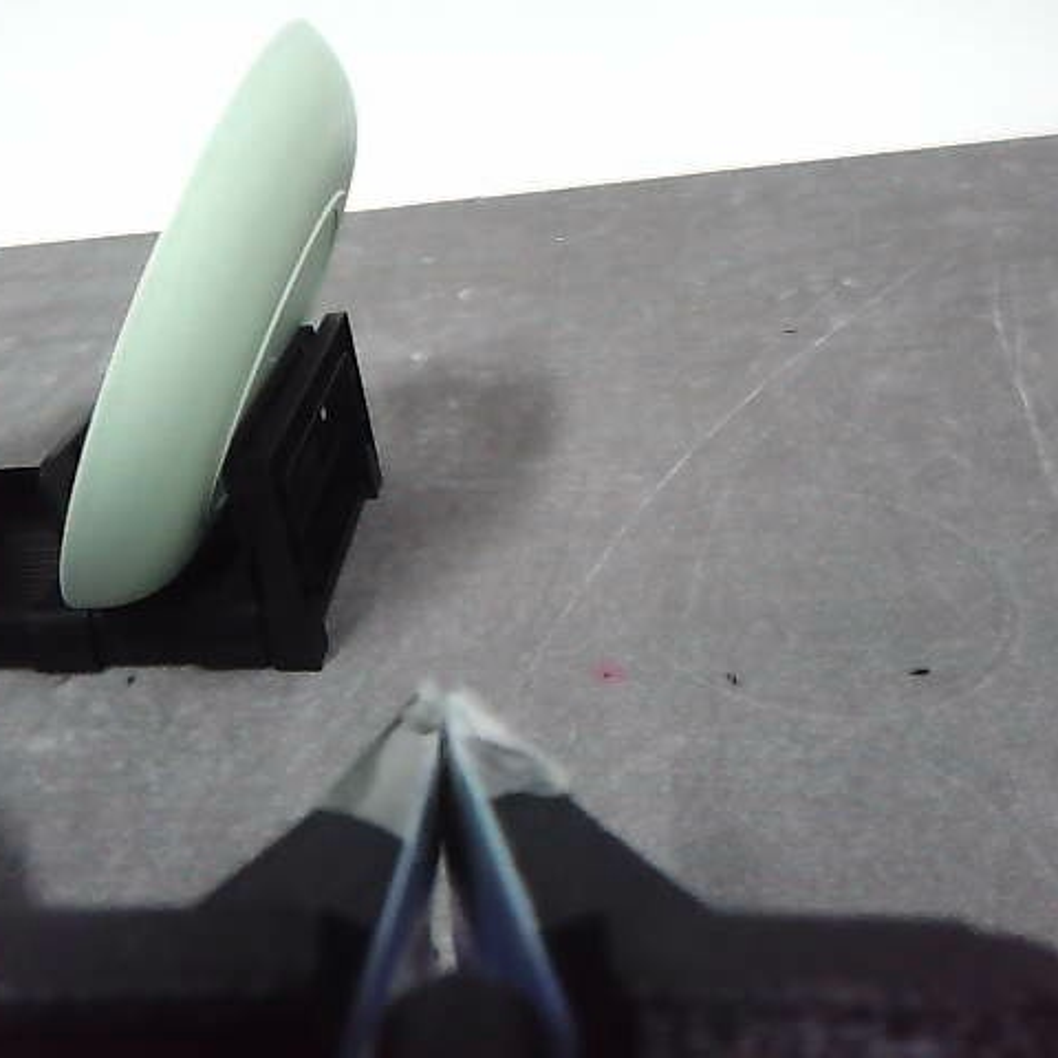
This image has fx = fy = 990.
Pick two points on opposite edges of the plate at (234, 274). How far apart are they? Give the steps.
Real span ≈ 17.3 cm
Edges: (76, 604), (336, 59)
Span in pixels = sqrt((336 - 76)^2 + (604 - 59)^2) = 604 px
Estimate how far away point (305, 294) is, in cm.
31.8
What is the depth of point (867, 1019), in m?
0.05
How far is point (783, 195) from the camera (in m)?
0.65
